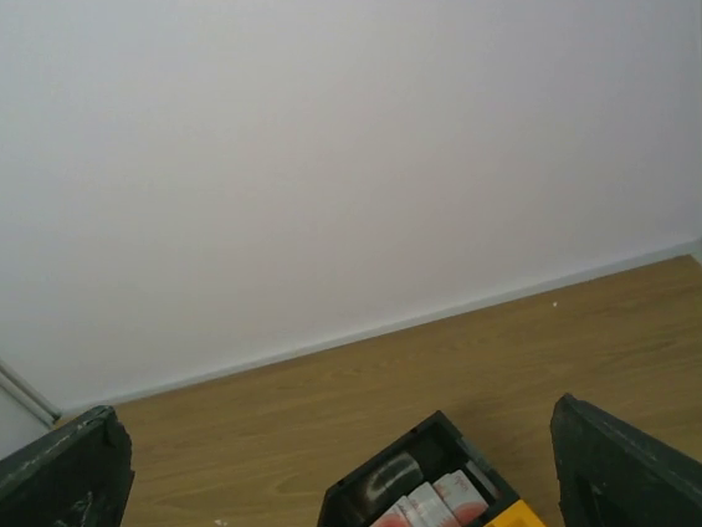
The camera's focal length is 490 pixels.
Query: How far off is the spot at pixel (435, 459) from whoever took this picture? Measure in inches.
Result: 20.0
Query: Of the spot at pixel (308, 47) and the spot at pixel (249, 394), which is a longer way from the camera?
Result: spot at pixel (249, 394)
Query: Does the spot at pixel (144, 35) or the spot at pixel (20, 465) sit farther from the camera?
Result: spot at pixel (144, 35)
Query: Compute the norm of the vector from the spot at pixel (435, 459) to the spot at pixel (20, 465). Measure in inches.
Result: 19.4
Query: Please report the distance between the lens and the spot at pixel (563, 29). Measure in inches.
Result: 19.9
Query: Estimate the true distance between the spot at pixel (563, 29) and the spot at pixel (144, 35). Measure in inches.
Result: 17.6
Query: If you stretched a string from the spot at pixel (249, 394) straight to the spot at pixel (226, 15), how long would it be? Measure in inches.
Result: 20.8
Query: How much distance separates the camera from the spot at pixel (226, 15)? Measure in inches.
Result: 20.1
